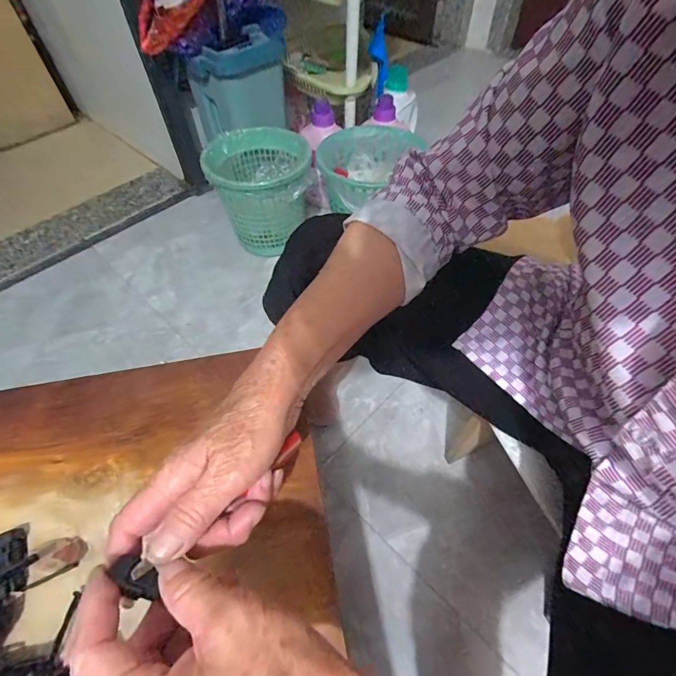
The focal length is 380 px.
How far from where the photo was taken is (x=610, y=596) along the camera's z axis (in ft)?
0.944

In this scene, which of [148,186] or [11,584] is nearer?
[11,584]

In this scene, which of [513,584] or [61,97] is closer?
[513,584]

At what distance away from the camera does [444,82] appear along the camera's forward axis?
1665 mm

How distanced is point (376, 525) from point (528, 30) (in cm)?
193.3

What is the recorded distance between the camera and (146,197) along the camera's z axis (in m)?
1.182

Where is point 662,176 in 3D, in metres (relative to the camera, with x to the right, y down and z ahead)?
(0.166, -0.083, 0.197)

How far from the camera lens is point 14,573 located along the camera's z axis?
0.917ft

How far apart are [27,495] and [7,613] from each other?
0.085 m

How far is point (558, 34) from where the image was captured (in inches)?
8.67

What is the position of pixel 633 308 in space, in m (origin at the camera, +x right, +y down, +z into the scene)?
(0.169, -0.017, 0.220)

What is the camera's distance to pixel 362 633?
57.1 cm

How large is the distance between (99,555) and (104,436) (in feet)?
0.324

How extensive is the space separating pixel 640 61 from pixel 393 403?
2.127 feet

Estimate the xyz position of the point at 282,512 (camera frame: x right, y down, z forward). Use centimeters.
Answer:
(-4.4, 14.0, 30.8)

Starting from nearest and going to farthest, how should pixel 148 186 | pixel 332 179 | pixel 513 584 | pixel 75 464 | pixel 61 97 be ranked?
pixel 75 464
pixel 513 584
pixel 332 179
pixel 148 186
pixel 61 97

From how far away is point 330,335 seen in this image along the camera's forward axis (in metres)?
0.279

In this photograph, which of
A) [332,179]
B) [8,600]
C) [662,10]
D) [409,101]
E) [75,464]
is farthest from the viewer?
[409,101]

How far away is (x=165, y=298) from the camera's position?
937 millimetres

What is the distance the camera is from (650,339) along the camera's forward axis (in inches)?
8.56

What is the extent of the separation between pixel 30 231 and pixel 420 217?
1199 millimetres

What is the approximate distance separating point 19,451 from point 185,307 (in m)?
0.600

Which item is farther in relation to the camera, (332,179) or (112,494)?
(332,179)
